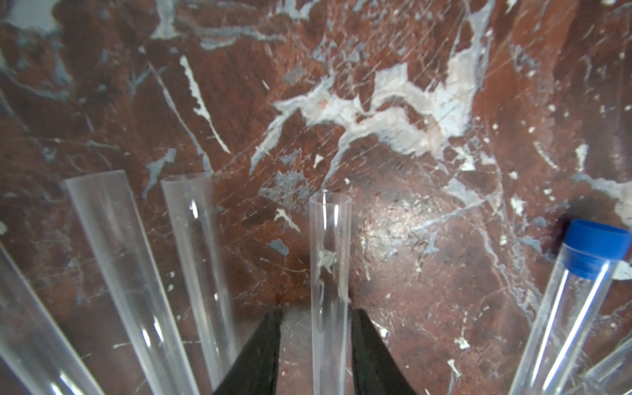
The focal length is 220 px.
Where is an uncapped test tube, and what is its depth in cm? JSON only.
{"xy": [329, 274], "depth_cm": 9.5}
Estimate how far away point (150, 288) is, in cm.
9.3
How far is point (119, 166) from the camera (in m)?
0.081
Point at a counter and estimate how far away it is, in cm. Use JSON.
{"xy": [410, 68], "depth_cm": 7.7}
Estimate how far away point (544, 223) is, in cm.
9.5
